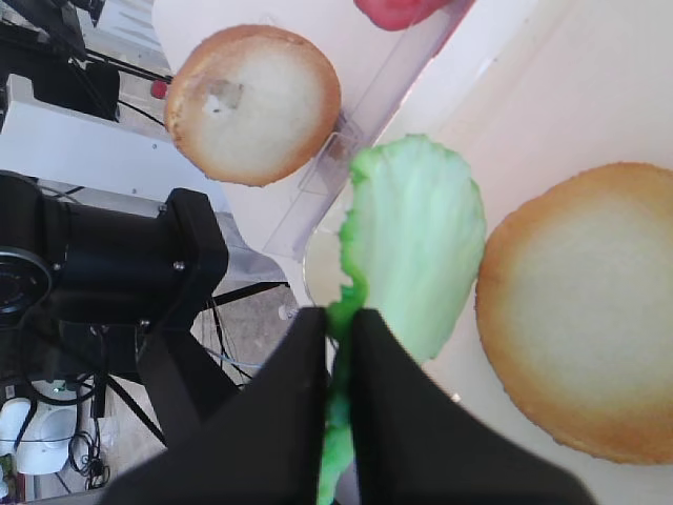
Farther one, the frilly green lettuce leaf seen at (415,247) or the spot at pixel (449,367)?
spot at pixel (449,367)
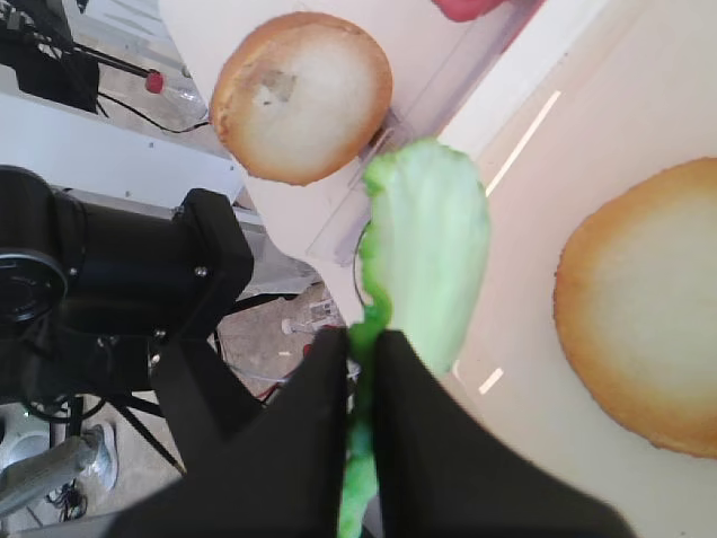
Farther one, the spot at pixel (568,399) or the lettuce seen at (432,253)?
spot at pixel (568,399)
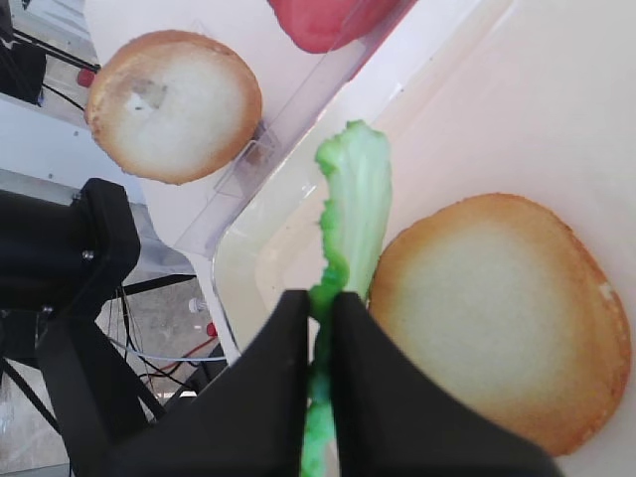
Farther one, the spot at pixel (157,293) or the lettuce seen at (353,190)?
spot at pixel (157,293)
